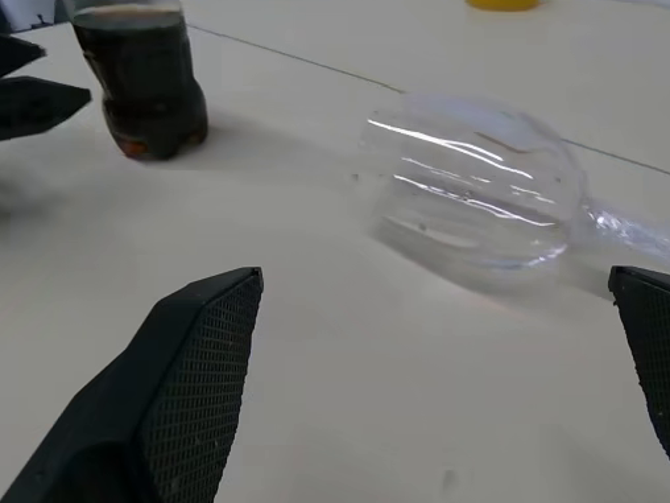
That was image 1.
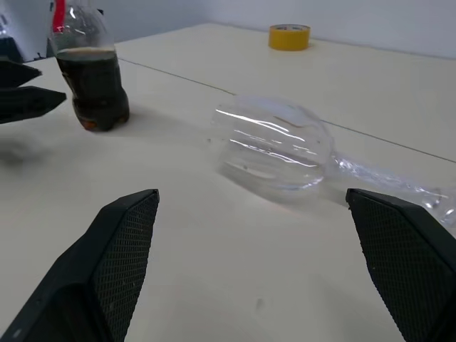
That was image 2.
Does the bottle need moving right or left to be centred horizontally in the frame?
right
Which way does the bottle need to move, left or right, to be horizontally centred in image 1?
right
